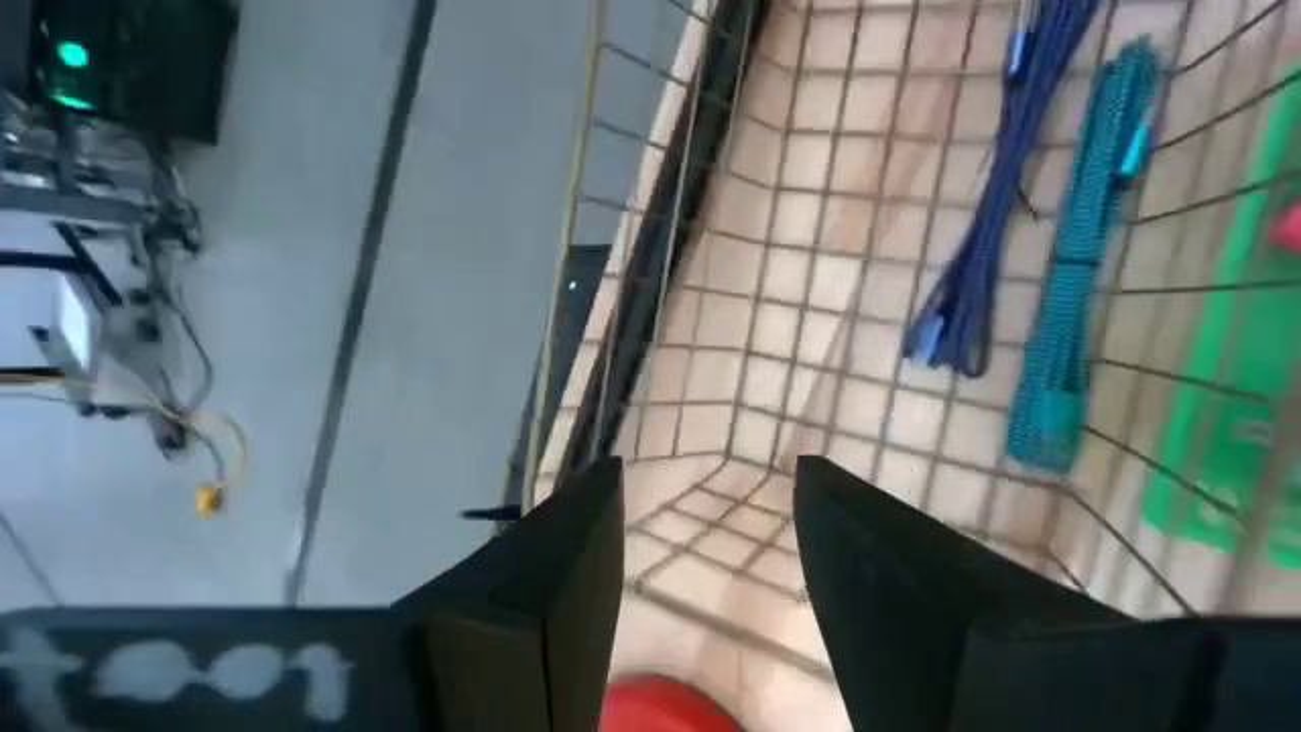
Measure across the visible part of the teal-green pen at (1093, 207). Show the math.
True size ≈ 17.5 cm
Edge pixels: (1036, 465), (1131, 43)
Apparent size = √((1131 - 1036)² + (465 - 43)²) = 433 px
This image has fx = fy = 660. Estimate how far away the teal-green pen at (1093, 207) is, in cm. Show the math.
Distance = focal length · true size / apparent size = 660 · 17.5 / 433 = 26.7 cm
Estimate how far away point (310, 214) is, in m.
2.06
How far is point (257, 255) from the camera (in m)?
2.23
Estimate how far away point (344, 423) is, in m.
2.02
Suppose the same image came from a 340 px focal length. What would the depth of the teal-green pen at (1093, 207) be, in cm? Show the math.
Distance = focal length · true size / apparent size = 340 · 17.5 / 433 = 13.7 cm
